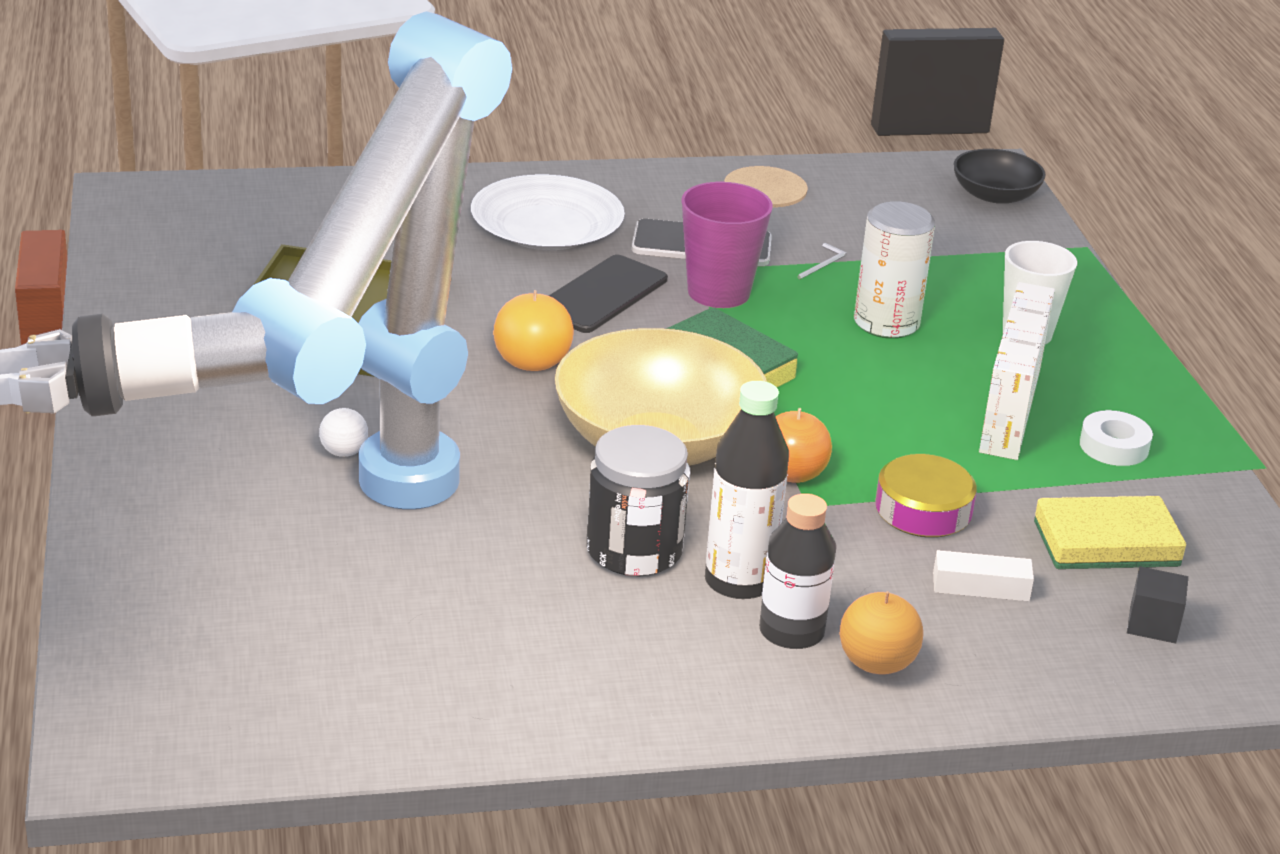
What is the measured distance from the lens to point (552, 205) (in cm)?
236.0

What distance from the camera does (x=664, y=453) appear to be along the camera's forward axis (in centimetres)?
179.3

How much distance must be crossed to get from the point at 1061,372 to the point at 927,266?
0.166 metres

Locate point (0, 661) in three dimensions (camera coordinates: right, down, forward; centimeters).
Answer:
(-81.1, 29.7, 279.0)

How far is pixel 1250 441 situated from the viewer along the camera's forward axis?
134.03 inches

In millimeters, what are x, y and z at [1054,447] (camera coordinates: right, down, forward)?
(382, 19, 2027)

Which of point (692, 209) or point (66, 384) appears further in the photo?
point (692, 209)

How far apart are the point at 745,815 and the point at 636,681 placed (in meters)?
0.972

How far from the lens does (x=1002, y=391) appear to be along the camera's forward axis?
1.972m

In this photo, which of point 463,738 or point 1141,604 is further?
point 1141,604

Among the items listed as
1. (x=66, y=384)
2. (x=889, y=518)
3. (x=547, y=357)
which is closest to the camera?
(x=66, y=384)

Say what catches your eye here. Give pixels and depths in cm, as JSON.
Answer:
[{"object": "plate", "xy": [547, 211], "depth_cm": 234.8}]

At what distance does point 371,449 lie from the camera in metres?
1.895

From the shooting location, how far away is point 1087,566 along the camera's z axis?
6.130 ft

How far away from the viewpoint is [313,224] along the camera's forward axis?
2301mm

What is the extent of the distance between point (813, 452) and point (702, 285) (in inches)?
13.06

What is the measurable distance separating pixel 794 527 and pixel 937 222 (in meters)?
0.770

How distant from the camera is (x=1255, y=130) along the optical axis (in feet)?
14.341
